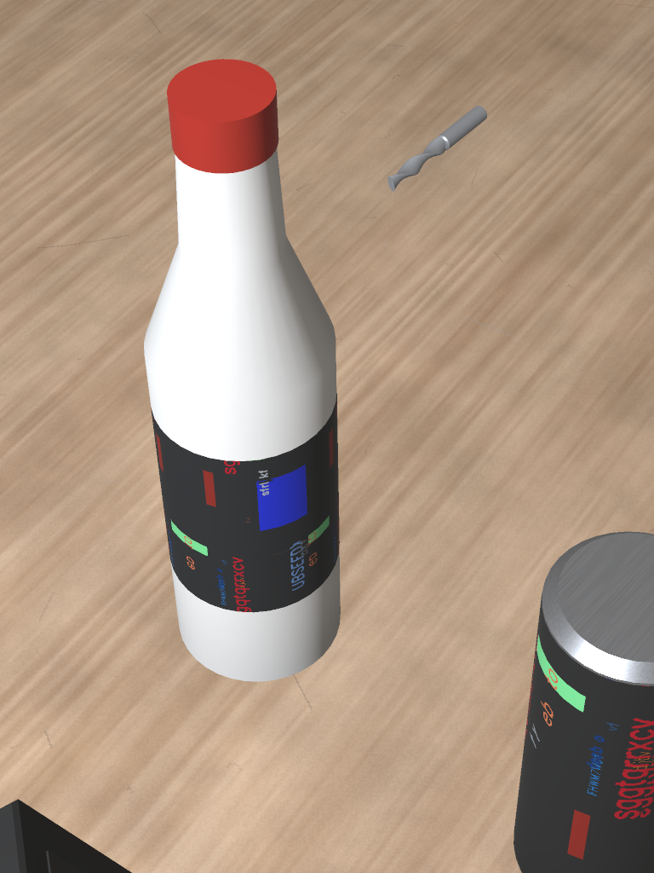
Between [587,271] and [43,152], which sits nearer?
[587,271]

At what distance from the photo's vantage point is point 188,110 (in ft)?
1.51

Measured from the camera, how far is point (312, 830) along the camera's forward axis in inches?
22.36

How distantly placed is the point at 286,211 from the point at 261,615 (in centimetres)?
27.1

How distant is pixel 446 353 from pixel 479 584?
0.13 metres

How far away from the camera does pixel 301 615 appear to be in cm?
59.1

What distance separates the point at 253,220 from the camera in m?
0.48

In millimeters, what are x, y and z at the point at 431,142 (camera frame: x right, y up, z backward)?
(50, 142, -823)

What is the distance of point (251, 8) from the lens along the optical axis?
0.92 meters

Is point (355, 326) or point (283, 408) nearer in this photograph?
point (283, 408)

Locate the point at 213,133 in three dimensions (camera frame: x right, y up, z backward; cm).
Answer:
(-3.1, 8.1, -45.8)

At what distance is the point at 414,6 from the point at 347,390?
298 millimetres

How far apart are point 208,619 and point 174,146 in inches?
7.38

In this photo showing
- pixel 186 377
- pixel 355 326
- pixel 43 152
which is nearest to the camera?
pixel 186 377

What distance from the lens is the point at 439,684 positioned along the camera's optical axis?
609 mm

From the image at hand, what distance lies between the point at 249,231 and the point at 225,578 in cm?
13.8

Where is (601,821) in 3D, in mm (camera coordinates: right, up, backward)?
(80, -113, -499)

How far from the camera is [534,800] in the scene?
1.697ft

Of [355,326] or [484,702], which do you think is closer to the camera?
[484,702]

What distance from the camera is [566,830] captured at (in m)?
0.51

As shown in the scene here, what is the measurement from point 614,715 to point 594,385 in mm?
272

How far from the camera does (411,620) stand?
0.63 metres

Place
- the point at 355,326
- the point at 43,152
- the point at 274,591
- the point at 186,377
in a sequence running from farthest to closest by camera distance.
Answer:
the point at 43,152, the point at 355,326, the point at 274,591, the point at 186,377
